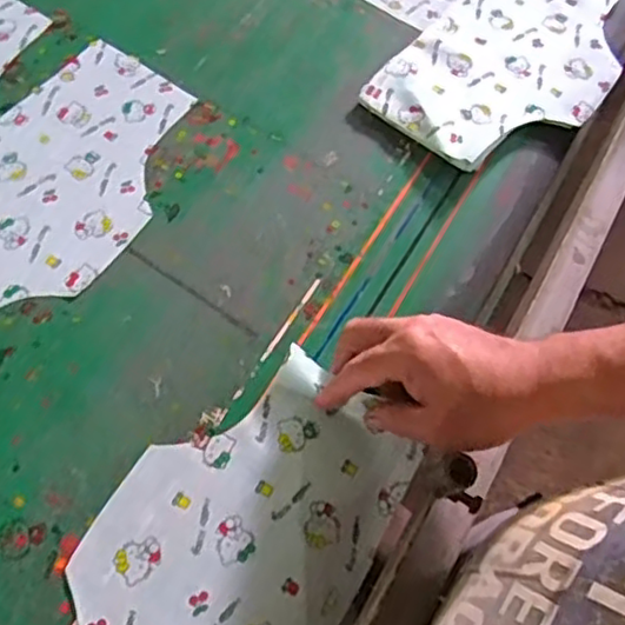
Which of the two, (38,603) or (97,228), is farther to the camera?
(97,228)

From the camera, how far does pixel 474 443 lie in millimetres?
490

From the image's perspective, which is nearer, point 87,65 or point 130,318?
point 130,318

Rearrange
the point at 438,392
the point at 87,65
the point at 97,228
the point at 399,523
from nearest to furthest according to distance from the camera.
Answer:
the point at 438,392, the point at 399,523, the point at 97,228, the point at 87,65

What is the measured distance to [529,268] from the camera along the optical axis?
0.64 m

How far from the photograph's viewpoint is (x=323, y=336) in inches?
22.40

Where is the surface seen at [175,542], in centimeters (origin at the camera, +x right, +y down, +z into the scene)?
(-8.8, 14.5, 51.0)

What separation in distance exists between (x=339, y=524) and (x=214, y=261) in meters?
0.22

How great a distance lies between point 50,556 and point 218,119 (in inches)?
14.51

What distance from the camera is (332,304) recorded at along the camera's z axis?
0.58 meters

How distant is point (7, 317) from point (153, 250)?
11.8cm

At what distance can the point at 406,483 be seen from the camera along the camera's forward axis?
0.54 meters

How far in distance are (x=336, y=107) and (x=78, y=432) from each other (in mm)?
354

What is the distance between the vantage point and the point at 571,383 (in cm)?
45.8

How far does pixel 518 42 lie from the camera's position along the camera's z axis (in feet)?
2.29

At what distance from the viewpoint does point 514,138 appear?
656 millimetres

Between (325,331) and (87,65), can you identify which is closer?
(325,331)

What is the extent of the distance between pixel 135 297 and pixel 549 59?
0.46 m

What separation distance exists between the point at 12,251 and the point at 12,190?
6.0 centimetres

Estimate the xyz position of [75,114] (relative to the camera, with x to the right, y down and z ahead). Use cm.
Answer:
(-21.3, -18.0, 64.2)

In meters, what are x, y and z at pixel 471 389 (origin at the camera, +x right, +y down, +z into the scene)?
(0.100, 0.045, 0.466)

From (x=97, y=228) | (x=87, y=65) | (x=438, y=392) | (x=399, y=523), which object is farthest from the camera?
(x=87, y=65)

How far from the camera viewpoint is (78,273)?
0.58m
